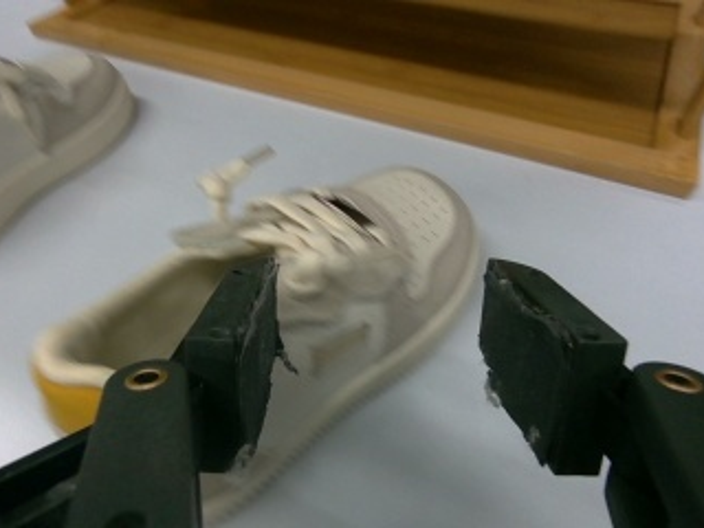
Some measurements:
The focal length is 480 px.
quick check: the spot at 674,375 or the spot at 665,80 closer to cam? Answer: The spot at 674,375
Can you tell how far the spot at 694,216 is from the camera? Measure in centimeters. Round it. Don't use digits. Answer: Twenty-two centimetres
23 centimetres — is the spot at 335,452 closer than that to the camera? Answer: Yes
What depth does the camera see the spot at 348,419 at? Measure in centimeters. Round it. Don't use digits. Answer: Seventeen centimetres
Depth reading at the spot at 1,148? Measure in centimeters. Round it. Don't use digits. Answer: Twenty-two centimetres
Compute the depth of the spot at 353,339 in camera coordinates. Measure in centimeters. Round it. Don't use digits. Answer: Sixteen centimetres
